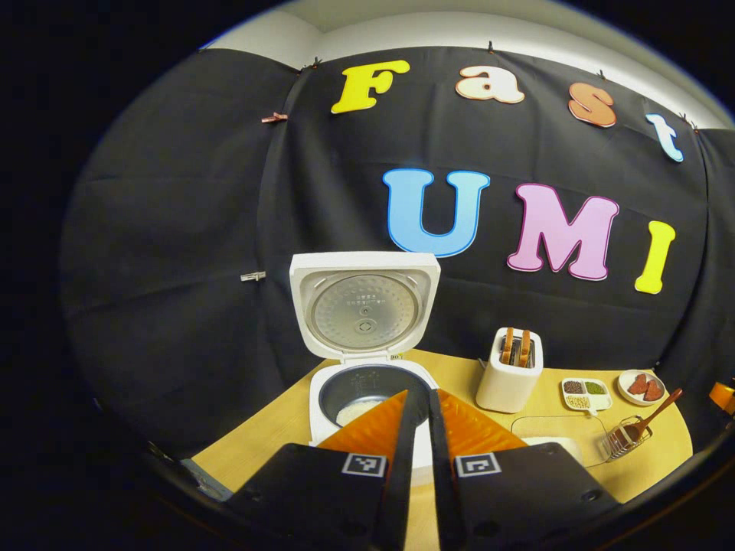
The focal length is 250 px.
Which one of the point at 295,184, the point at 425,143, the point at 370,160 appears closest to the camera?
the point at 425,143

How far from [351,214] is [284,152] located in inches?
17.40

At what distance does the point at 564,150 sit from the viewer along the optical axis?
0.46 meters

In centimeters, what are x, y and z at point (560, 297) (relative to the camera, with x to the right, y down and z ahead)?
(56.7, 7.3, 56.2)

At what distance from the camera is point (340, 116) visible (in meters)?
0.77

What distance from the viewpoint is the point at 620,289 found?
449 millimetres

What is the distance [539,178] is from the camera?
1.723 feet

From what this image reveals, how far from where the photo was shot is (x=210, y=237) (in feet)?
2.39

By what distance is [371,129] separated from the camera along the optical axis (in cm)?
72.7

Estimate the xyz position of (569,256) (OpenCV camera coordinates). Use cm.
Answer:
(57.8, -6.9, 53.3)

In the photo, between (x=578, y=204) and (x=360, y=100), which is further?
(x=360, y=100)

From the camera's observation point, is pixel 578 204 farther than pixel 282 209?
No

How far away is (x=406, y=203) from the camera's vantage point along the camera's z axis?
726 millimetres

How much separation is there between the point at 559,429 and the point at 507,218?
65.7cm

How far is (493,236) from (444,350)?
1.497 ft

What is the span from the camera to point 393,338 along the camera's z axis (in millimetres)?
464

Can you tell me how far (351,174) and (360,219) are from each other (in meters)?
0.19
